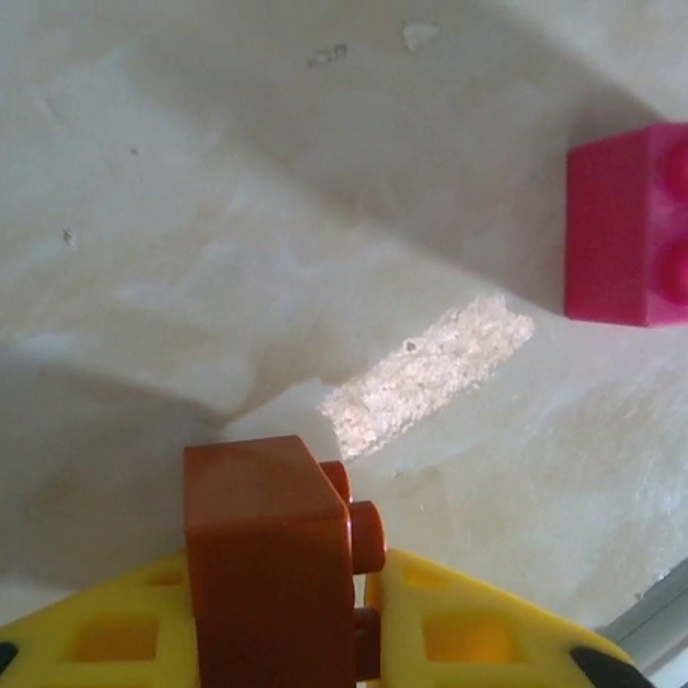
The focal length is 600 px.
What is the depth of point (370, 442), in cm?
10.7
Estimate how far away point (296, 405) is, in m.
0.10
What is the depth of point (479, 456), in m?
0.11
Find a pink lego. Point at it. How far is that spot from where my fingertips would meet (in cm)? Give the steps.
Where the fingertips would meet: at (290, 583), depth ≈ 9.4 cm
Pink lego: at (673, 202), depth ≈ 9.1 cm
Forward = object depth − fingertip depth = 9.1 − 9.4 = -0.3 cm
Right of the fingertips ≈ 5.9 cm
Down from the fingertips ≈ -6.0 cm
Total distance = √(forward² + right² + down²) = √((-0.3)² + 5.9² + (-6.0)²) = 8.4 cm
